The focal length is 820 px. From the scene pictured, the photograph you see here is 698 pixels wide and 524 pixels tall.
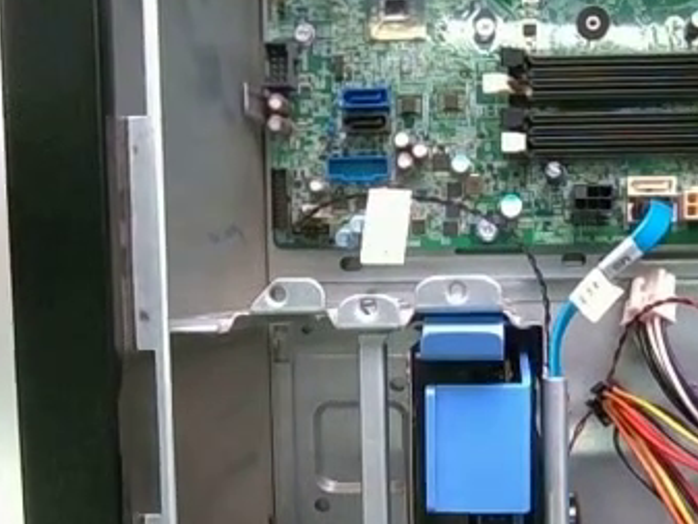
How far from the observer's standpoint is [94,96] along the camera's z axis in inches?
6.28

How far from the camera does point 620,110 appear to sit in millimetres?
289

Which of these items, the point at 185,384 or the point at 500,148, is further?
the point at 500,148

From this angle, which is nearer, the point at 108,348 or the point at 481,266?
the point at 108,348

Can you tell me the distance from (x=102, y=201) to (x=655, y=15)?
0.218m

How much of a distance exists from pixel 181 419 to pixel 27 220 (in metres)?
0.090

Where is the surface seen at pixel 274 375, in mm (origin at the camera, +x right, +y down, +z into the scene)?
(-29, 45, 328)

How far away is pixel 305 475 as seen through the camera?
32.5cm

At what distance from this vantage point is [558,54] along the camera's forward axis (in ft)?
0.971

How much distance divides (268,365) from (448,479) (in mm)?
168

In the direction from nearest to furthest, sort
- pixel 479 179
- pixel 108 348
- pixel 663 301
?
pixel 108 348, pixel 663 301, pixel 479 179

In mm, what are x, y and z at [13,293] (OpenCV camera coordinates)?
(-61, 6, 161)

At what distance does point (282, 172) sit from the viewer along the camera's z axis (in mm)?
310

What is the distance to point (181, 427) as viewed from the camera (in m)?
0.234

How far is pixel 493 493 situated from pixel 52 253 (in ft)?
0.314

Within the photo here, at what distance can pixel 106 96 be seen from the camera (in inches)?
6.35

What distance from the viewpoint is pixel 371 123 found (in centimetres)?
30.0
